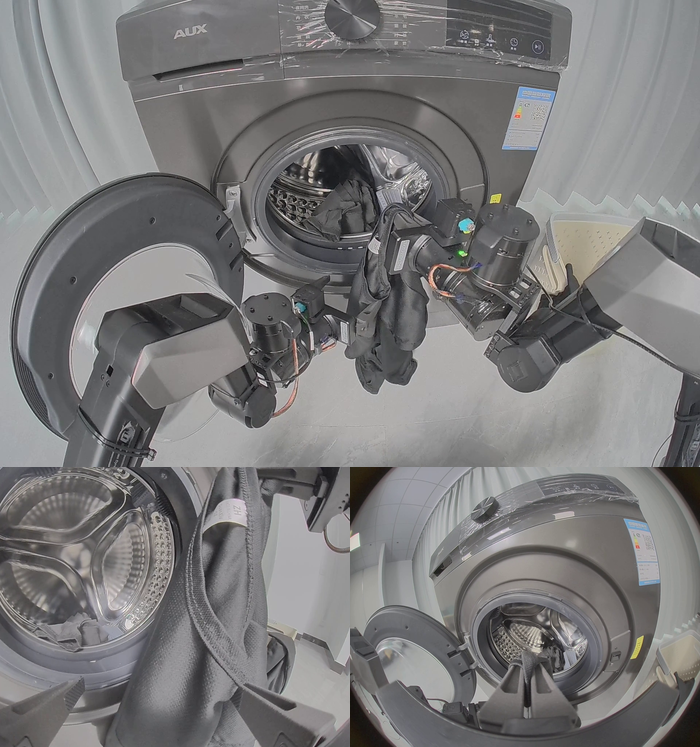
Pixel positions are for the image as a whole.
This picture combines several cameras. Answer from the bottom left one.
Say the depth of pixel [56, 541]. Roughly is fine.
Looks like 27 centimeters.

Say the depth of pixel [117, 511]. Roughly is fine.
Looks like 37 centimeters.

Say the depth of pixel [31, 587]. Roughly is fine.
Looks like 27 centimeters.

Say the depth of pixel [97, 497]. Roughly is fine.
Looks like 32 centimeters.

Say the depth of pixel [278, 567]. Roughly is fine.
Looks like 196 centimeters.

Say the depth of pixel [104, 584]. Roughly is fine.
Looks like 41 centimeters.

